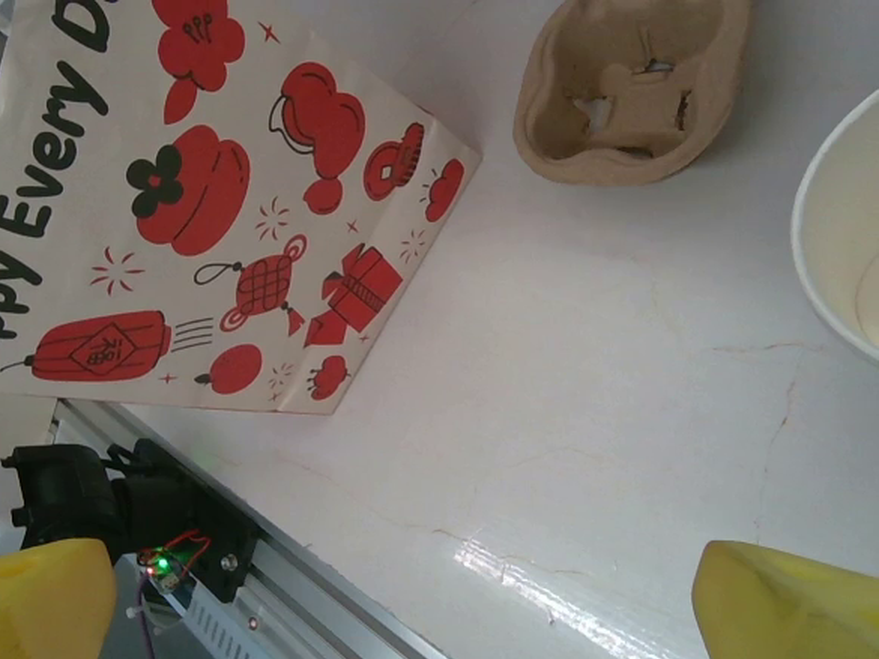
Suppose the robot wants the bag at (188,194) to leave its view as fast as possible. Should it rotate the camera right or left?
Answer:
Right
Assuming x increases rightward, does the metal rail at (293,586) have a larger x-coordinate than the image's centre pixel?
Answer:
No
